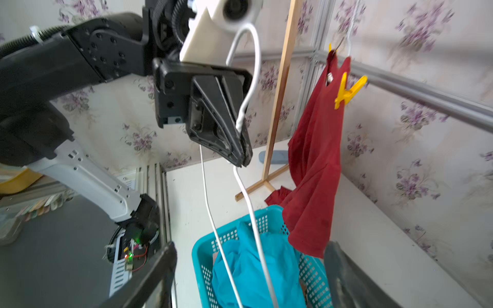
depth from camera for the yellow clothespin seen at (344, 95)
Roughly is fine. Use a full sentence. Measured from the camera, the yellow clothespin seen at (344, 95) is 25 centimeters away.
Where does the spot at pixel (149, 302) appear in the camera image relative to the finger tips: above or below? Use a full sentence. In the camera image, the spot at pixel (149, 302) is below the finger tips.
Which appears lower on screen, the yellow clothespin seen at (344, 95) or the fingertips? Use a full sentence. In the image, the fingertips appear lower than the yellow clothespin seen at (344, 95).
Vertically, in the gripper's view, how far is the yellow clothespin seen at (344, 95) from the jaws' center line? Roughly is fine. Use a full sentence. The end-effector-frame vertical offset from the gripper line to the yellow clothespin seen at (344, 95) comes out to 5 centimeters up.
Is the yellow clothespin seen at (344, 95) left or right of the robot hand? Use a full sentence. Aligning the TCP with the yellow clothespin seen at (344, 95) requires a shift to the right.
